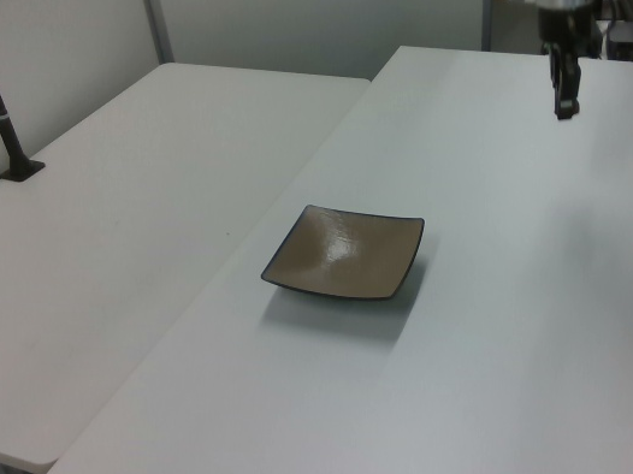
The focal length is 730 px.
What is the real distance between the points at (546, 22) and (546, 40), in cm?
2.6
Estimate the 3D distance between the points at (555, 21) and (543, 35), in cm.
3.2
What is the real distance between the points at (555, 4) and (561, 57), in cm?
7.9
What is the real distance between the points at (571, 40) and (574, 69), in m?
0.043
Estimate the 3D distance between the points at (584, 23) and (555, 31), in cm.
4.2
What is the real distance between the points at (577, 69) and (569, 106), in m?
0.081
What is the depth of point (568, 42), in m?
1.062
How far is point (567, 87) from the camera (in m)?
1.082
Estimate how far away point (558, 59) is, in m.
1.088
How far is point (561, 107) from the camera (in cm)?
113.5
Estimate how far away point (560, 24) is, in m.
1.051
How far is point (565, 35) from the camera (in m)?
1.058
